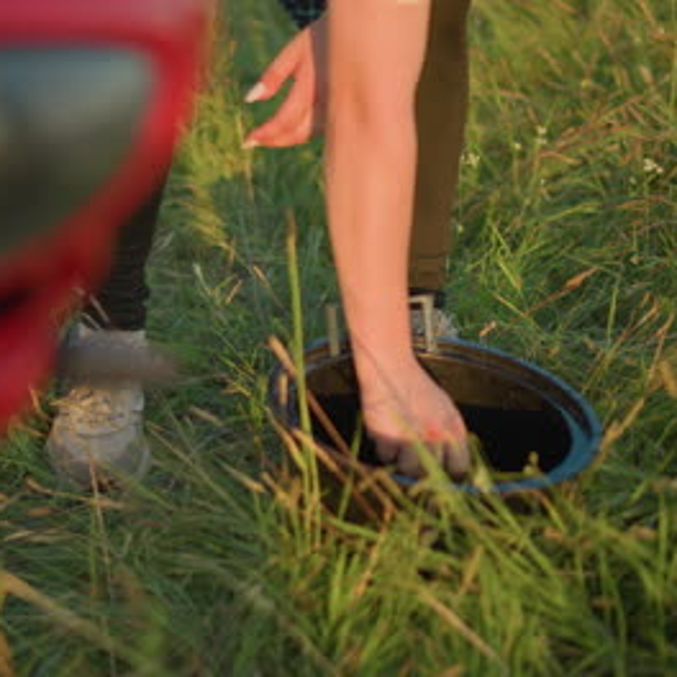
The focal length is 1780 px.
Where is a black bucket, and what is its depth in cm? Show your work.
Location: (483, 401)
Endpoints: (273, 380), (598, 434)
Span in the image = sqrt((598 - 273)**2 + (434 - 380)**2) = 329 px
Real span ~ 29.9 cm
Distance = focal length * real span / span in the image = 1780 * 29.9 / 329 = 161.8 cm
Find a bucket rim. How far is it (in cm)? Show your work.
Location: (511, 373)
Endpoints: (273, 367), (601, 437)
Span in the image = sqrt((601 - 273)**2 + (437 - 367)**2) = 335 px
Real span ~ 28.2 cm
Distance = focal length * real span / span in the image = 1780 * 28.2 / 335 = 149.8 cm
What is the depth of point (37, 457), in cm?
169.9
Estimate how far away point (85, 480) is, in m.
1.663
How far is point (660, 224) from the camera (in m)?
1.996
